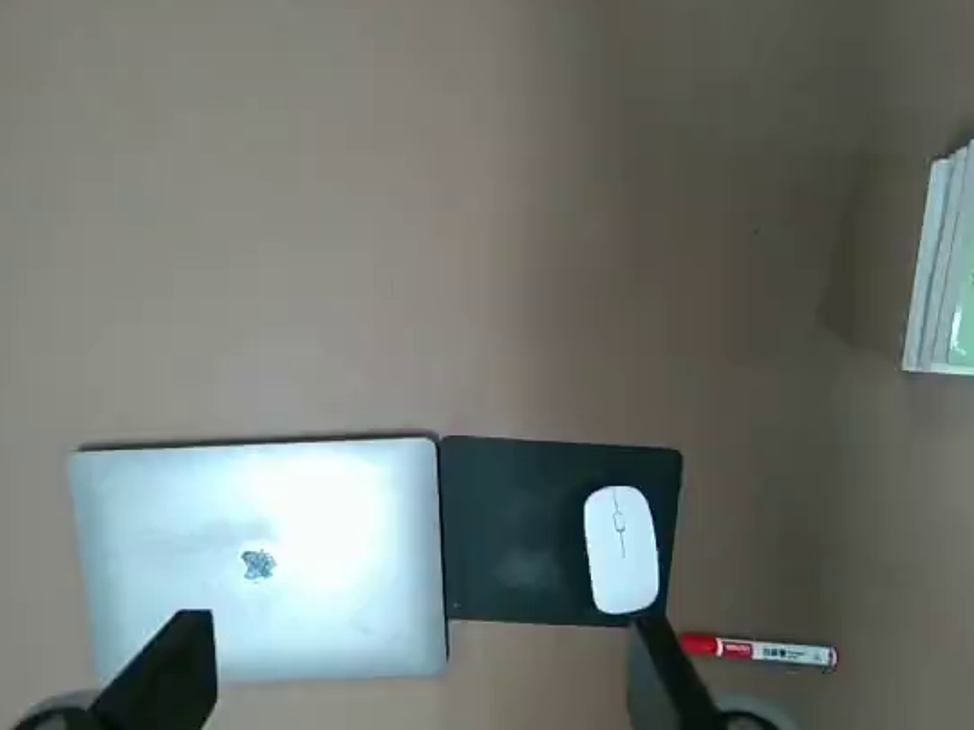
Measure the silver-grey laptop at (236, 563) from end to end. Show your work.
Real size ~ 30.3 cm
Edges: (83, 570), (439, 555)
Apparent size = sqrt((439 - 83)**2 + (570 - 555)**2) = 356 px
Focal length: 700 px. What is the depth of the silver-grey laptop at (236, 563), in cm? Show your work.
Depth = focal length * real size / apparent size = 700 * 30.3 / 356 = 59.6 cm
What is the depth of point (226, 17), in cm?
53.7
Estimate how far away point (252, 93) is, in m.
0.55
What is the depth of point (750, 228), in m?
0.57
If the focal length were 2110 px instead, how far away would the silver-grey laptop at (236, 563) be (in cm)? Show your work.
Depth = focal length * real size / apparent size = 2110 * 30.3 / 356 = 179.6 cm
